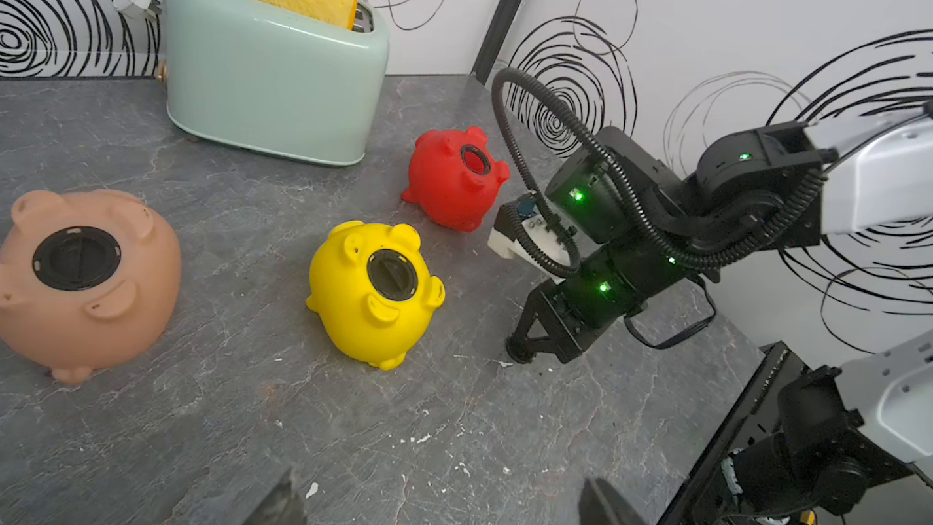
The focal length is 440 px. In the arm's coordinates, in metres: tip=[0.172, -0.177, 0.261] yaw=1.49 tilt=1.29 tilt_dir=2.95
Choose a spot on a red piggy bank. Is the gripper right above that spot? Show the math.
Red piggy bank: pixel (454, 173)
Going straight down, the gripper lands: below the image
Error right in the image ≈ 0.084 m
Error up in the image ≈ 0.386 m
Image right, in the arm's axes = (cos(yaw), sin(yaw)) = (cos(1.49), sin(1.49)) = (0.081, 0.997)
Image up, in the arm's axes = (-sin(yaw), cos(yaw)) = (-0.997, 0.081)
Move = error right · image right + error up · image up = 0.084 · (0.081, 0.997) + 0.386 · (-0.997, 0.081) = (-0.378, 0.115) m
New position = tip + move = (0.172, -0.177) + (-0.378, 0.115) = (-0.206, -0.062) m
Distance to move = √((-0.378)² + 0.115²) = 0.395 m
Lined up (within 0.02 m)? 0.395 ≥ 0.02, so no
